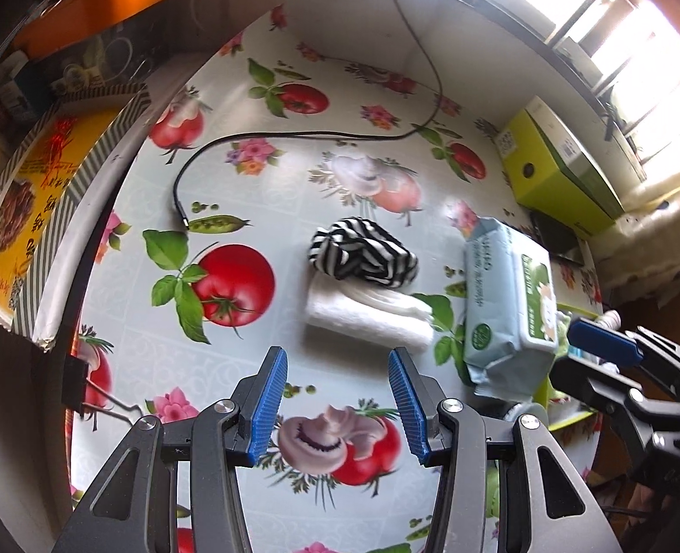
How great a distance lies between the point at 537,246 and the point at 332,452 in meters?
0.282

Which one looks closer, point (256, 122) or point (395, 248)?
point (395, 248)

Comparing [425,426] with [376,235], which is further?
[376,235]

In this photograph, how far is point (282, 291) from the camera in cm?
21.1

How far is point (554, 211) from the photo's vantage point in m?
0.341

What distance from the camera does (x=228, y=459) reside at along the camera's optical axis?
0.061 metres

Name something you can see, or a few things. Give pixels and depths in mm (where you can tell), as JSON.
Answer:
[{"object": "rolled white towel", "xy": [367, 313], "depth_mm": 199}, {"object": "printed box", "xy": [37, 201]}, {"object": "flowered tablecloth", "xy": [231, 360], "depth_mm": 184}, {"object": "lime-green box", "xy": [553, 165], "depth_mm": 268}, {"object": "black-and-white striped cloth", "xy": [363, 250], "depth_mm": 194}, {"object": "black cable", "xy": [293, 134]}]

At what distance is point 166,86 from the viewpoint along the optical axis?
0.259 m

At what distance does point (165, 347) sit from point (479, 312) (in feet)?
0.874

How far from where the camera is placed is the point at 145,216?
0.192m

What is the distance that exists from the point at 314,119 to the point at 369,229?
175 mm

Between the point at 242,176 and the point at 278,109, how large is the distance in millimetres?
114

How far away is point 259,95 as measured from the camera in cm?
26.8

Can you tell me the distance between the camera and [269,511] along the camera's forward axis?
0.149m

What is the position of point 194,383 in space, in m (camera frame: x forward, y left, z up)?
(0.170, 0.108, -0.079)

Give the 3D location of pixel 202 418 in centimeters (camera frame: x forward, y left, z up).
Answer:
(6.7, 4.2, -4.3)

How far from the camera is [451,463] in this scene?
5.3cm

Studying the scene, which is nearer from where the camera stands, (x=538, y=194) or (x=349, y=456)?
(x=349, y=456)
